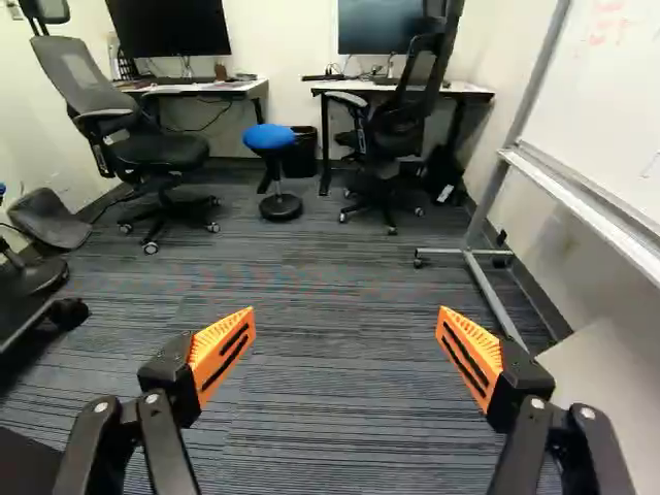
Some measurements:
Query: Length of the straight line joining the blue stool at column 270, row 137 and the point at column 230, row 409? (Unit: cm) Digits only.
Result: 139
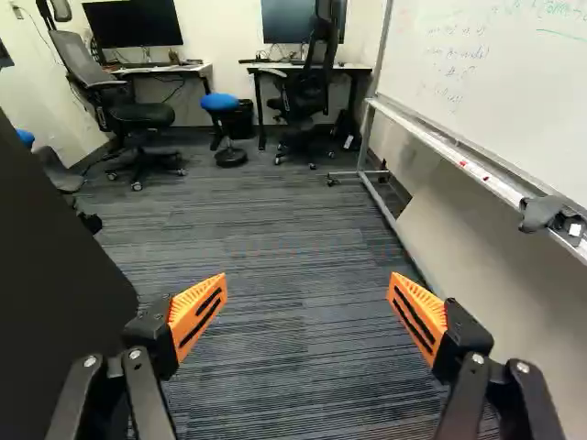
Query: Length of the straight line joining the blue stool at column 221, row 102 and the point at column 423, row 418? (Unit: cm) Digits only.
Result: 234
